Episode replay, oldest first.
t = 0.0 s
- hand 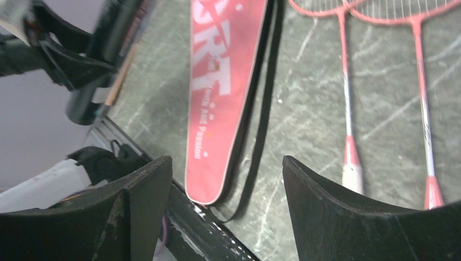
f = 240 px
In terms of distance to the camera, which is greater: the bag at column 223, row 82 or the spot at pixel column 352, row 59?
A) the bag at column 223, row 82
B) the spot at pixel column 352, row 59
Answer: A)
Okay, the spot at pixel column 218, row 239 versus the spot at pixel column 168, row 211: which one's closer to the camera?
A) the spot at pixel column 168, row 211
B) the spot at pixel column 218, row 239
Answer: B)
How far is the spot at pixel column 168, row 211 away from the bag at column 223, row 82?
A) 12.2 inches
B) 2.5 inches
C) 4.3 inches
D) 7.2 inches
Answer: A)
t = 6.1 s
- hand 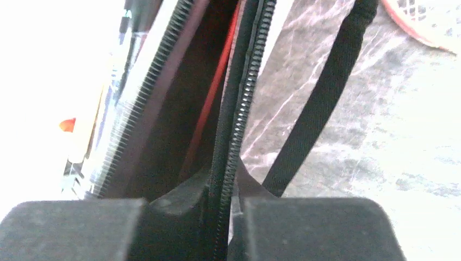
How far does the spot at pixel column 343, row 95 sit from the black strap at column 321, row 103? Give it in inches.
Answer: 0.9 inches
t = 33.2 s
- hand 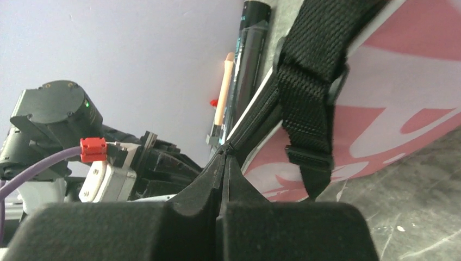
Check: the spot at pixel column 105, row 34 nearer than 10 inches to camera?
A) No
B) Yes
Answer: A)
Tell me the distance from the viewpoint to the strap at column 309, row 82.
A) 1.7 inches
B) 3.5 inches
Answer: B)
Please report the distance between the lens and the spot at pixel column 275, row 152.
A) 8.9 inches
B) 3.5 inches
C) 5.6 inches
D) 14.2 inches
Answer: C)
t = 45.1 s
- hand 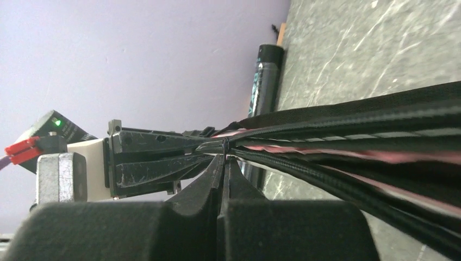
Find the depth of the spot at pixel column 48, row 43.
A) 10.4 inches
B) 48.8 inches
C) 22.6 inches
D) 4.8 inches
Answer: C)
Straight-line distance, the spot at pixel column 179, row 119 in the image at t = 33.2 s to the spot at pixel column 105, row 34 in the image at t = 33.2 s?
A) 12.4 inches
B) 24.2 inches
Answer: A)
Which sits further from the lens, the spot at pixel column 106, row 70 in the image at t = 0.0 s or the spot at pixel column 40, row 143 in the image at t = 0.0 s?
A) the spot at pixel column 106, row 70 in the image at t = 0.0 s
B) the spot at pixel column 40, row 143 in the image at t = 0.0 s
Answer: B)
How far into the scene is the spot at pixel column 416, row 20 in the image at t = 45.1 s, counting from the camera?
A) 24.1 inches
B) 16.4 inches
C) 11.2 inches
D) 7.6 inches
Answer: C)
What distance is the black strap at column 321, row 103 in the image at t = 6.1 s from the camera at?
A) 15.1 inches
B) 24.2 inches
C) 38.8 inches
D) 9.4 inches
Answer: D)
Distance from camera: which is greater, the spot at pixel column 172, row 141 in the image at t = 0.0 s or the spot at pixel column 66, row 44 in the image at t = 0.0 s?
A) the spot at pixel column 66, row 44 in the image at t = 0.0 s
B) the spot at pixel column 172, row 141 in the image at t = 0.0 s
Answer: B)
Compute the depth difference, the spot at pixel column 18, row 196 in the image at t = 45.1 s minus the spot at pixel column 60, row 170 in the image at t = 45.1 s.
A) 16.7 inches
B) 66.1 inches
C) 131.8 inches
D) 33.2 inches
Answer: A)
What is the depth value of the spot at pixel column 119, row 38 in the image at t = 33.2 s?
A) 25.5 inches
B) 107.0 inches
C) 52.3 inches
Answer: A)
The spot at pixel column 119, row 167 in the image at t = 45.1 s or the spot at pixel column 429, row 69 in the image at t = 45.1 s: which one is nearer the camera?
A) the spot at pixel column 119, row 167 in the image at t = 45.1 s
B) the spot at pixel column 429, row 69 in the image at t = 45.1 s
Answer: A)
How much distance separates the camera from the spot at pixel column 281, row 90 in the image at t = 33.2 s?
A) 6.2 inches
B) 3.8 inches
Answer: B)
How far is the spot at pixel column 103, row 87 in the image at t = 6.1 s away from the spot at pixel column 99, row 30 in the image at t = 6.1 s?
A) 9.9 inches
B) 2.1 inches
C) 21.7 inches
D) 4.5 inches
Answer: D)
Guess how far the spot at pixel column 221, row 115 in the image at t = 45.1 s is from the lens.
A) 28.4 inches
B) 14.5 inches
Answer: A)
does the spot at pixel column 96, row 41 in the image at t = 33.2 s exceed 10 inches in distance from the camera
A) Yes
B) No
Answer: A)
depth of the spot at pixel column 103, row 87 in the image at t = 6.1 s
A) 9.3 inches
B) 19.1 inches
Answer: B)
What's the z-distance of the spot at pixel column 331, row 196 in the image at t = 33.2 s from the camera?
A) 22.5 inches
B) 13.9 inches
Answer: B)
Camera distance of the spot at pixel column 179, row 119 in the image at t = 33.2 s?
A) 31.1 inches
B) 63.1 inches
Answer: A)
